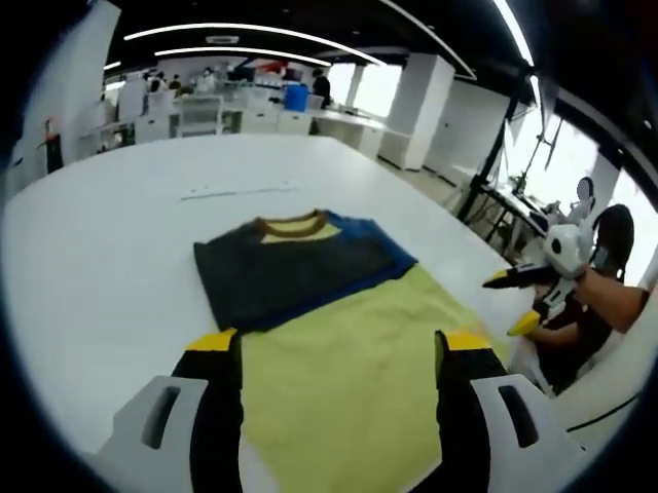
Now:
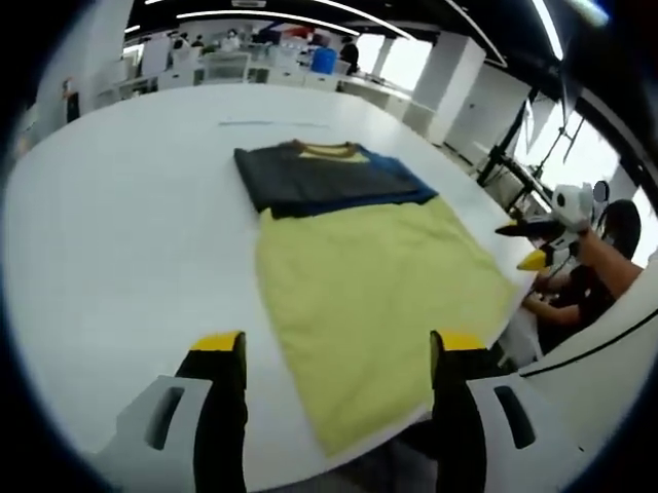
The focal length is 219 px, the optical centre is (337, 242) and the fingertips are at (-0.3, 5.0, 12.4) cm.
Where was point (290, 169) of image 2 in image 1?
[252, 267]
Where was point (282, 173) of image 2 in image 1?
[243, 273]
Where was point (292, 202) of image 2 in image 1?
[255, 317]
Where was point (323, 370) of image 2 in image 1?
[302, 475]
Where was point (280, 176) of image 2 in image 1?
[241, 279]
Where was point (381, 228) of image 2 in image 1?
[356, 325]
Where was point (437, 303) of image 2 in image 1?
[420, 397]
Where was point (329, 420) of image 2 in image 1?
out of view
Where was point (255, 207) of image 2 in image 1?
[216, 323]
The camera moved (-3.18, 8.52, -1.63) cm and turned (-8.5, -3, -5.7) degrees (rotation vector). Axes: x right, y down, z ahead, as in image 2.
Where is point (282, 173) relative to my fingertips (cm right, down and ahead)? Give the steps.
Match in image 1: (243, 273)
Lens distortion: too large to triangulate
Depth ≈ 28.9 cm
Right of the camera ≈ -7.8 cm
Down from the camera ≈ -9.7 cm
Offset = (right, down, depth) - fingertips = (-7.8, -9.7, 28.9) - (-0.3, 5.0, 12.4) = (-7.5, -14.7, 16.5) cm
Between the fingers? no
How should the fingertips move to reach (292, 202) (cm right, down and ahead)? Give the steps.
Match in image 1: (255, 317)
Lens distortion: too large to triangulate
Depth ≈ 24.5 cm
Right of the camera ≈ -5.2 cm
Down from the camera ≈ -4.5 cm
Offset = (right, down, depth) - fingertips = (-5.2, -4.5, 24.5) - (-0.3, 5.0, 12.4) = (-4.9, -9.5, 12.1) cm
Between the fingers? no
